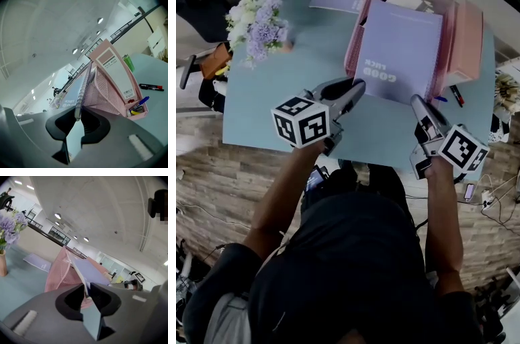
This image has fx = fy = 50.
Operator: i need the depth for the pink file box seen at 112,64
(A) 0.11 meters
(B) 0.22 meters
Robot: A
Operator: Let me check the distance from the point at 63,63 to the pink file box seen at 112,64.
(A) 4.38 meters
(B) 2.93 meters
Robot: A
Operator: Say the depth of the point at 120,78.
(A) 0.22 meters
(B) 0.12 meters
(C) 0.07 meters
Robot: B
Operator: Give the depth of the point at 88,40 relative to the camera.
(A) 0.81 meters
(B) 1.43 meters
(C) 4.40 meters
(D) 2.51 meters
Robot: C
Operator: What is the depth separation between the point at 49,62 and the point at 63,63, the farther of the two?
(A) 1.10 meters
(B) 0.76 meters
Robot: A
